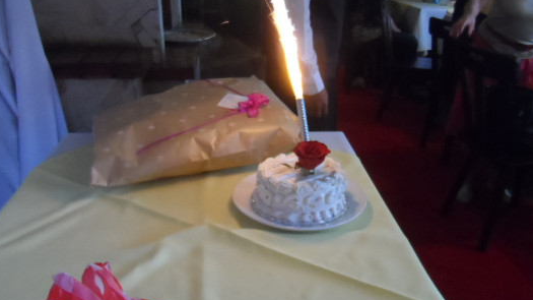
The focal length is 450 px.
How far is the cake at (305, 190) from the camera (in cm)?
95.0
